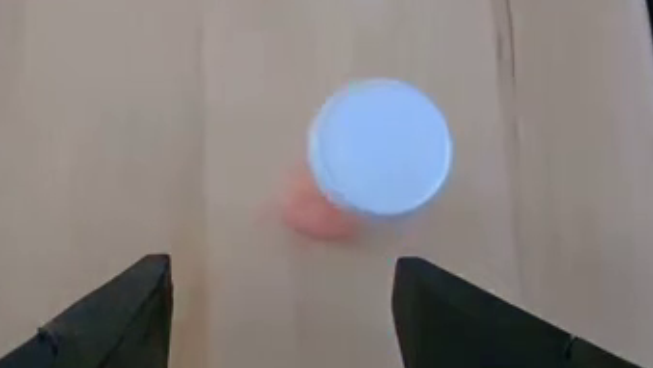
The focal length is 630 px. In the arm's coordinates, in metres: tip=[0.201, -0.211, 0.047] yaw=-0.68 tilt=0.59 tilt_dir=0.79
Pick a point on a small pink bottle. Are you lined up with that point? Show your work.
Small pink bottle: pixel (359, 174)
Where the gripper would land: (258, 303)
Offset right in the image ≈ 0.012 m
Offset up in the image ≈ 0.020 m
Image right, in the arm's axes = (cos(yaw), sin(yaw)) = (cos(-0.68), sin(-0.68)) = (0.778, -0.629)
Image up, in the arm's axes = (-sin(yaw), cos(yaw)) = (0.629, 0.778)
Move = offset right × image right + offset up × image up = 0.012 × (0.778, -0.629) + 0.020 × (0.629, 0.778) = (0.022, 0.008) m
Goal = tip + move = (0.201, -0.211) + (0.022, 0.008) = (0.223, -0.203) m
Distance to move = √(0.022² + 0.008²) = 0.023 m
Lined up (within 0.02 m)? 0.023 ≥ 0.02, so no
